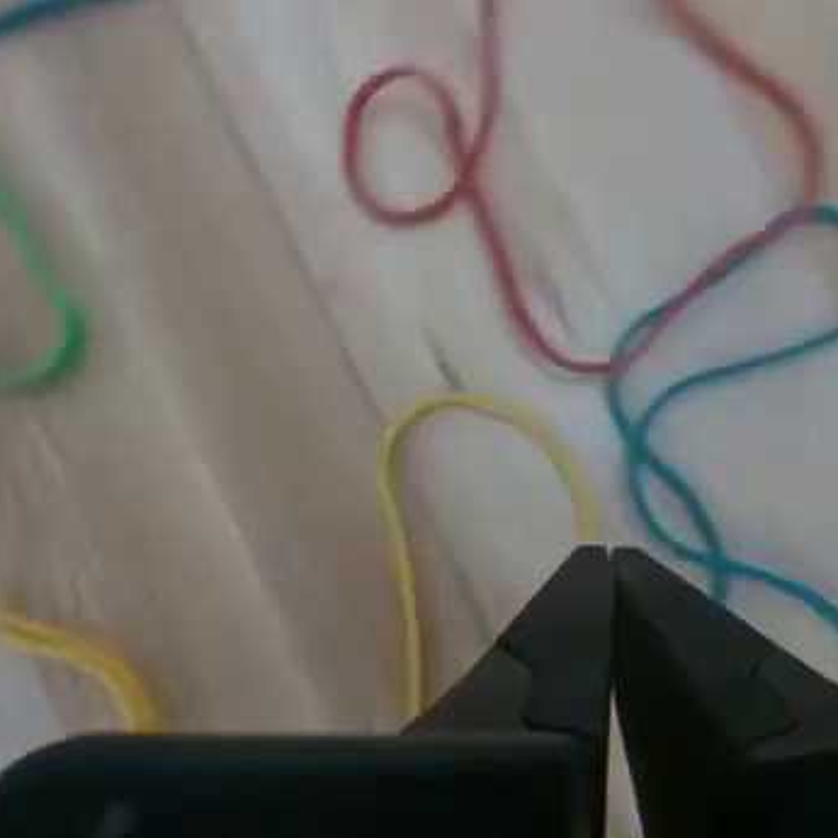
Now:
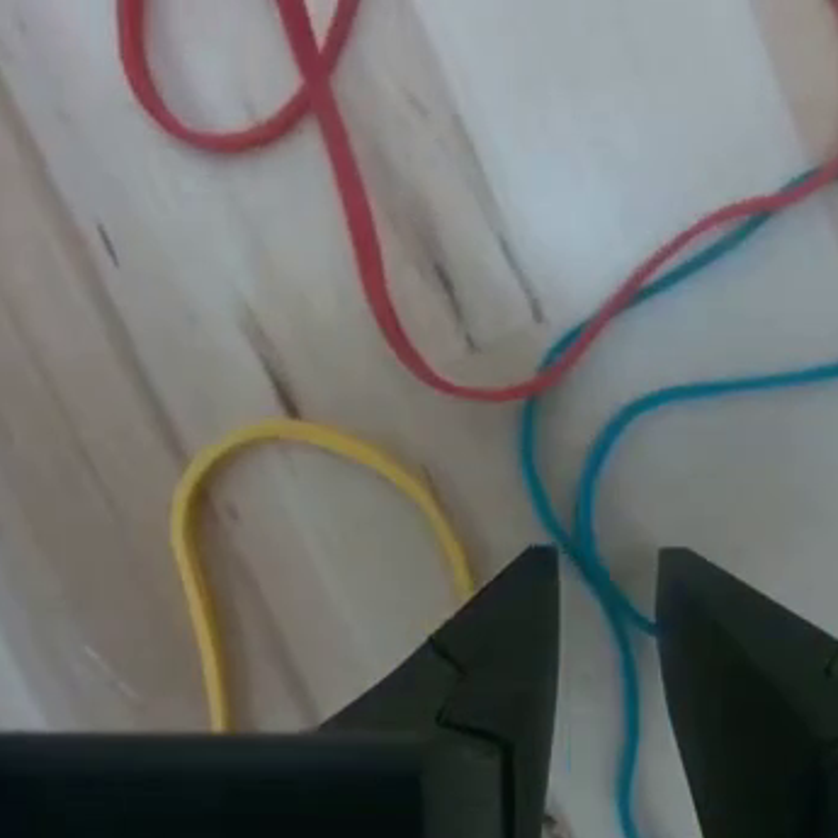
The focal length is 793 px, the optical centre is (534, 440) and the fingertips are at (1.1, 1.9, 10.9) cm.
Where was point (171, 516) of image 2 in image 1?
[376, 465]
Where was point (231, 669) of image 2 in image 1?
[421, 583]
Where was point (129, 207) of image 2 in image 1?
[344, 262]
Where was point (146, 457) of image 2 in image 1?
[357, 424]
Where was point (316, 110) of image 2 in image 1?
[467, 194]
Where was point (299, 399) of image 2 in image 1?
[460, 378]
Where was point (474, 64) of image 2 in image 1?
[566, 161]
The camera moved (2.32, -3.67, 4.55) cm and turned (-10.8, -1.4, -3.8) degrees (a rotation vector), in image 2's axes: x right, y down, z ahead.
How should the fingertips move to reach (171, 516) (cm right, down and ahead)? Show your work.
Match in image 1: (376, 465)
Lens distortion: small
With the camera's turn undone = (376, 465) rotated by (10.8, 1.4, 3.8) degrees = (398, 305)
Shift in x = 398 - 171 = 227 px
Pixels from centre = 398 - 534 = -136 px
Depth = (focal length × move right - pixels from centre × move ahead) / shift = (793 × 2.32 - (-136) × 4.55) / 227 = (1839.76 - (-618.8)) / 227 = 2458.56 / 227 = 10.8 cm
Right of the camera = (x - centre x) × depth / focal length = (171 - 534) × 10.8 / 793 = -4.9 cm
Down from the camera = (y - centre y) × depth / focal length = (516 - 440) × 10.8 / 793 = 1.0 cm
From the fingertips = (right, down, depth) - fingertips = (-4.9, 1.0, 10.8) - (1.1, 1.9, 10.9) = (-6.0, -0.9, -0.1) cm
Would closing now pinch that exact spot? no
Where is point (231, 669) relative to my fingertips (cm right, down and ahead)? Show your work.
Match in image 1: (421, 583)
Lens distortion: small
With the camera's turn undone = (421, 583) rotated by (10.8, 1.4, 3.8) degrees = (438, 425)
Shift in y = 425 - 669 = -244 px
Pixels from centre = 425 - 440 = -15 px
Depth = (focal length × move down - pixels from centre × move ahead) / shift = (793 × (-3.67) - (-15) × 4.55) / (-244) = (-2910.31 - (-68.25)) / (-244) = -2842.06 / (-244) = 11.6 cm
Right of the camera = (x - centre x) × depth / focal length = (231 - 534) × 11.6 / 793 = -4.4 cm
Down from the camera = (y - centre y) × depth / focal length = (669 - 440) × 11.6 / 793 = 3.3 cm
From the fingertips = (right, down, depth) - fingertips = (-4.4, 3.3, 11.6) - (1.1, 1.9, 10.9) = (-5.5, 1.4, 0.7) cm
Would closing now pinch that exact spot? no
